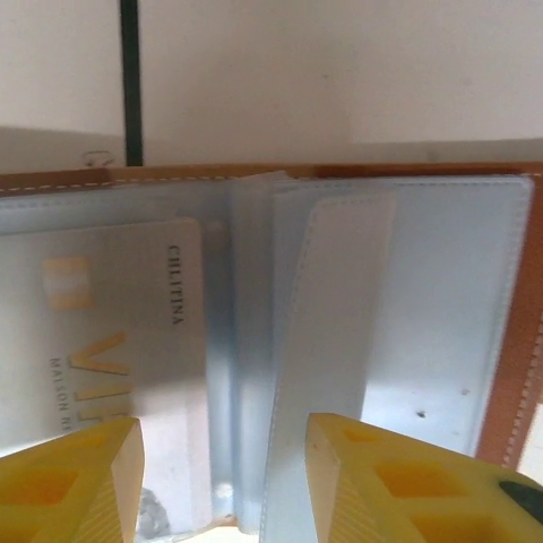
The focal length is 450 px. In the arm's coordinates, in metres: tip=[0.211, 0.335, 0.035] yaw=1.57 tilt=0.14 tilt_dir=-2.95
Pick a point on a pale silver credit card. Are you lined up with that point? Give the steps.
Pale silver credit card: at (68, 328)
Going straight down, the gripper lands at: (225, 403)
Offset right in the image ≈ -0.033 m
Offset up in the image ≈ 0.022 m
Image right, in the arm's axes = (cos(yaw), sin(yaw)) = (cos(1.57), sin(1.57)) = (0.001, 1.000)
Image up, in the arm's axes = (-sin(yaw), cos(yaw)) = (-1.000, 0.001)
Move = offset right * image right + offset up * image up = -0.033 * (0.001, 1.000) + 0.022 * (-1.000, 0.001) = (-0.022, -0.033) m
New position = tip + move = (0.211, 0.335) + (-0.022, -0.033) = (0.189, 0.302) m
Length of the move = sqrt((-0.022)^2 + (-0.033)^2) = 0.040 m
Lined up (within 0.02 m)? 0.040 >= 0.02, so no
